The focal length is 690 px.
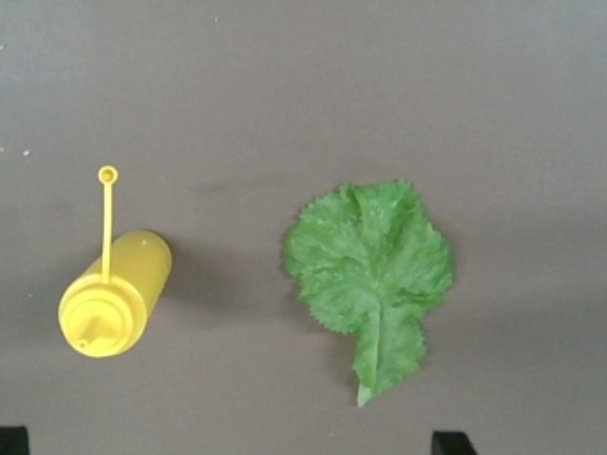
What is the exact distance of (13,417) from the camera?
0.523 metres

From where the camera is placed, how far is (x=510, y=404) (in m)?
0.536

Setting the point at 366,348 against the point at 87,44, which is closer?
the point at 87,44

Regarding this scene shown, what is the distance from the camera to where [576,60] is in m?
0.490

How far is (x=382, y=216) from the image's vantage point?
494 millimetres

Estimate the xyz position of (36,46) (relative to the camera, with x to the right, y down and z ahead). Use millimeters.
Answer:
(-190, -129, 473)

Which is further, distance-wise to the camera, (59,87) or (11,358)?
(11,358)

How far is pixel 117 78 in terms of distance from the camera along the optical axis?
0.480m

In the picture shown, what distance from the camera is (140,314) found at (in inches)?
14.61

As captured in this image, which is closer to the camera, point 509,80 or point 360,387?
point 509,80

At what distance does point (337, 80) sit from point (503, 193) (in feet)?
0.484

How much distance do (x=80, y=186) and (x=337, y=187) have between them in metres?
0.188

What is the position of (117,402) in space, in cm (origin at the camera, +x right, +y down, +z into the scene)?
(-14.3, 13.4, 52.4)

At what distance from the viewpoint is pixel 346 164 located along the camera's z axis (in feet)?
1.633

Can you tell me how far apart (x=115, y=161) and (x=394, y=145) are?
20.3 centimetres

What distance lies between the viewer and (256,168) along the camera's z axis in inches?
19.51

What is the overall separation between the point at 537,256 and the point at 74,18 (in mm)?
378

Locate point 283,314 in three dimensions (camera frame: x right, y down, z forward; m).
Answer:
(-0.016, 0.065, 0.517)

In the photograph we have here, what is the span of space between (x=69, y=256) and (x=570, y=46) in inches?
15.55

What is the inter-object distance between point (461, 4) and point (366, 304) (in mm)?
225

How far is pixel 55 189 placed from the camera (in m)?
0.492
